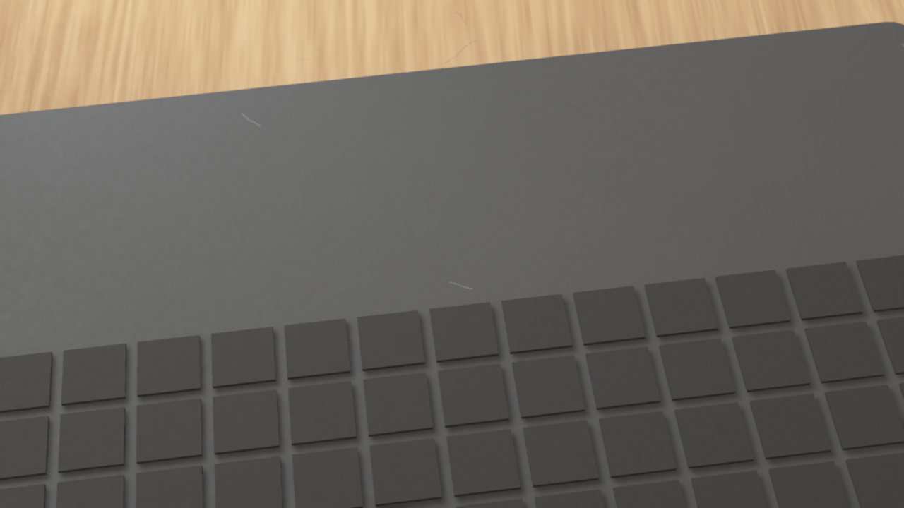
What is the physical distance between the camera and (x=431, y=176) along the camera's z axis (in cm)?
40.2

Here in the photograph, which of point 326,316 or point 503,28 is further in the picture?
point 503,28

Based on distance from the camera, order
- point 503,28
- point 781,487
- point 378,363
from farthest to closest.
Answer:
point 503,28
point 378,363
point 781,487

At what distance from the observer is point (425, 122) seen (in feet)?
1.36

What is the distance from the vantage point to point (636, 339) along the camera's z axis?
0.37 m

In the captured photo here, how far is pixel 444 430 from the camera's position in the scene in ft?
1.17

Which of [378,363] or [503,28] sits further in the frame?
[503,28]

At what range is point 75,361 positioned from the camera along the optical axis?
368 millimetres

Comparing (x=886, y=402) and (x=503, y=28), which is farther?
(x=503, y=28)

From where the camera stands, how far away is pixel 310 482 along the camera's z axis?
346 millimetres

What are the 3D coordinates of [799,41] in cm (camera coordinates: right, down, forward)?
(10.4, -6.3, 42.9)

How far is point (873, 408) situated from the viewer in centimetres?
35.4

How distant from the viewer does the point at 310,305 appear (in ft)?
1.24

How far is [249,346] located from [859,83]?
0.19 m

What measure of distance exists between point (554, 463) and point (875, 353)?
0.288 feet

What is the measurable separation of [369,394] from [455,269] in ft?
0.15

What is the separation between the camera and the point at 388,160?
1.332 ft

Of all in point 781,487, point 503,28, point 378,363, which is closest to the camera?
point 781,487

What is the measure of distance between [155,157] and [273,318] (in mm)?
67

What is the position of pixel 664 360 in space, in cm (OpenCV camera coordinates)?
(5.4, 2.7, 36.4)

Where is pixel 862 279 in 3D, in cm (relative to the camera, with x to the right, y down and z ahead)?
(10.8, 0.7, 37.8)

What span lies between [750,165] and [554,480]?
0.373 feet

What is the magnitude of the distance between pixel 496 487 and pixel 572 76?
0.446 ft
